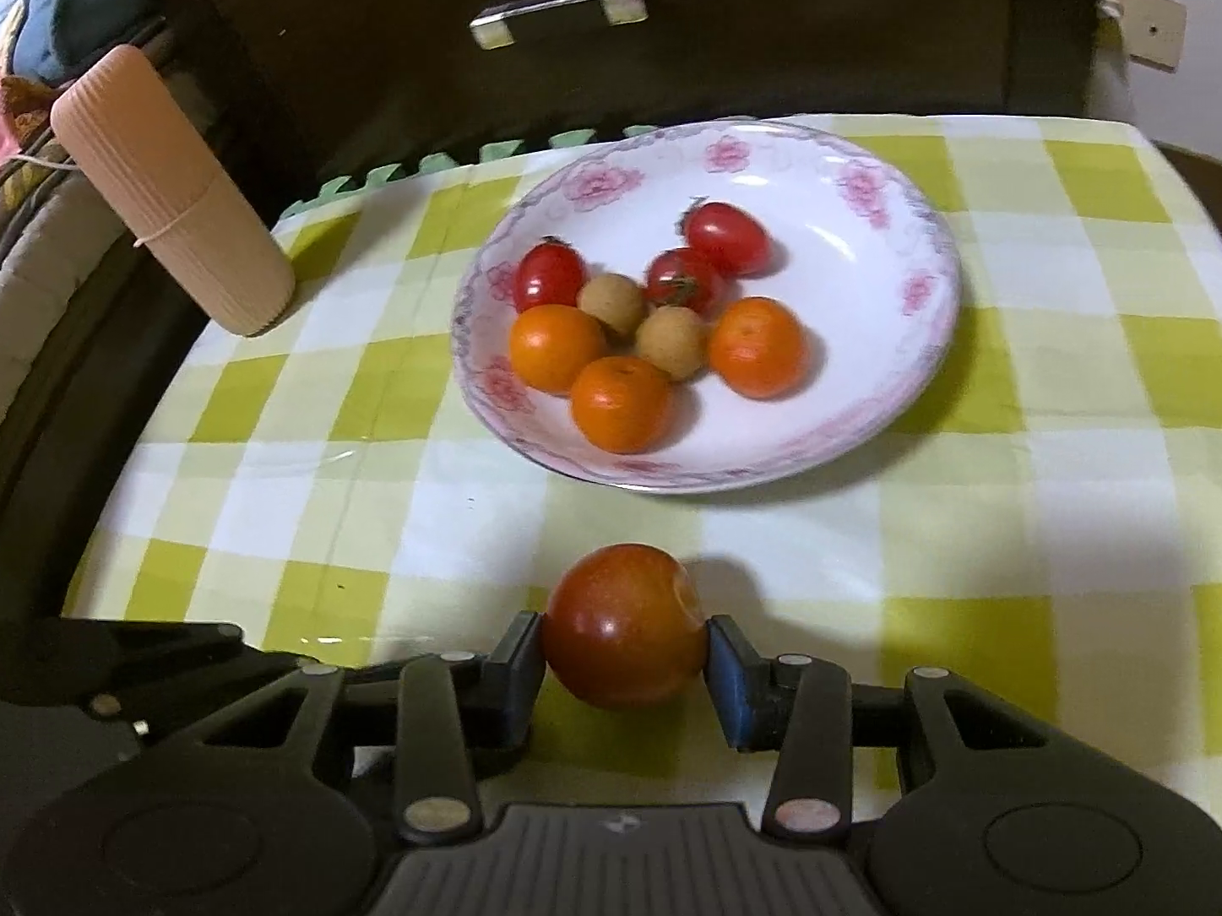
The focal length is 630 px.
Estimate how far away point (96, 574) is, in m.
0.26
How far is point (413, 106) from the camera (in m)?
0.33
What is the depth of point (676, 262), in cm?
21.7
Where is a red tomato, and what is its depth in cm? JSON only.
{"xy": [627, 625], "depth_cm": 12.9}
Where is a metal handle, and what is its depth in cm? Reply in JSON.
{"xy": [562, 11], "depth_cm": 24.7}
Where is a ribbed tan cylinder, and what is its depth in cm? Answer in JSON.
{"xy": [177, 192], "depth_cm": 23.0}
